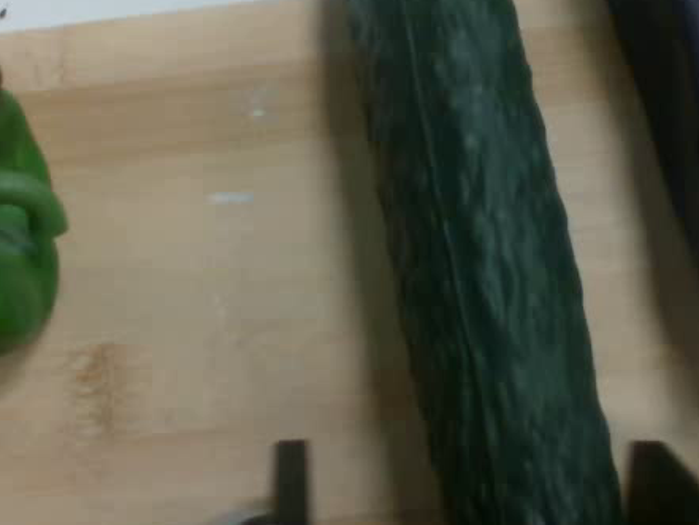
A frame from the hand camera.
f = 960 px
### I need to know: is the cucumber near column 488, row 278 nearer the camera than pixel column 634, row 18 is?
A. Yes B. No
A. Yes

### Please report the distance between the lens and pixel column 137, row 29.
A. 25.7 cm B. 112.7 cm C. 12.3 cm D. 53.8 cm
A. 25.7 cm

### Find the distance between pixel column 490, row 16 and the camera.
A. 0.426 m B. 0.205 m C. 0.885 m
B. 0.205 m

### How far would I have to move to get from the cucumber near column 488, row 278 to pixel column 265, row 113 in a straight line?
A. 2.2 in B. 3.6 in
B. 3.6 in

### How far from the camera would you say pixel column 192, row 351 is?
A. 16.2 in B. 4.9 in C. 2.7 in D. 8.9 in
D. 8.9 in

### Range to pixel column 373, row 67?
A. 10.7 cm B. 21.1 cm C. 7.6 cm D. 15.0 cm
B. 21.1 cm

